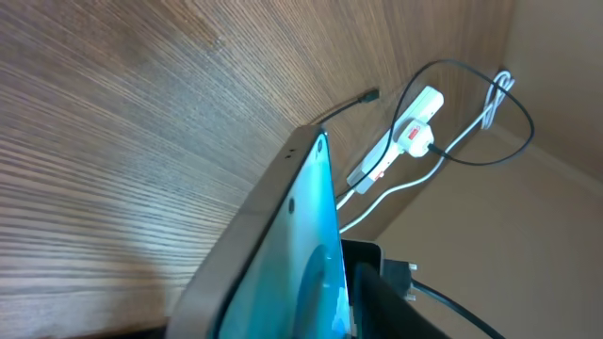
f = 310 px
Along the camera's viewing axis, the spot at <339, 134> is 0.412 m out.
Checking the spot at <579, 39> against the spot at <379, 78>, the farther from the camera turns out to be the spot at <579, 39>.
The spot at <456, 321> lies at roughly 0.730 m from the camera.
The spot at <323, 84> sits 0.331 m from the camera.
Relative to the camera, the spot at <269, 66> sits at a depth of 0.272 m.
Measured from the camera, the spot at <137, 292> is 0.356 m away.
